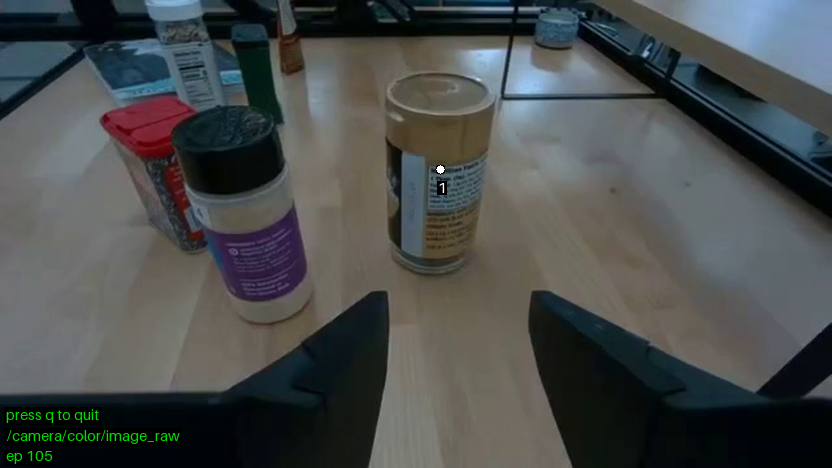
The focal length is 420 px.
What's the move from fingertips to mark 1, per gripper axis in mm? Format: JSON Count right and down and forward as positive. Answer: {"right_mm": 0, "down_mm": -9, "forward_mm": 125}
